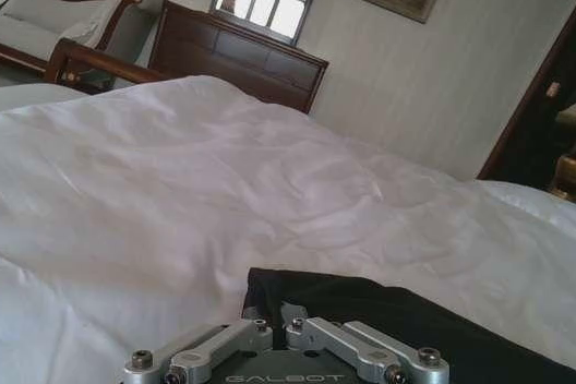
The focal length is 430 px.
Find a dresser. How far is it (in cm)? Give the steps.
Pixel: (196, 43)
Opposite edges: (157, 35), (319, 86)
Size in pixels = √((319 - 157)² + (86 - 35)²) = 170 px
Actual size ≈ 114.9 cm
Depth = focal length × actual size / size in pixels = 430 × 114.9 / 170 = 290.6 cm
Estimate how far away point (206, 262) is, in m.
0.306
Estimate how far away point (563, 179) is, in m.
2.256
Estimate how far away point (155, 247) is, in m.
0.281
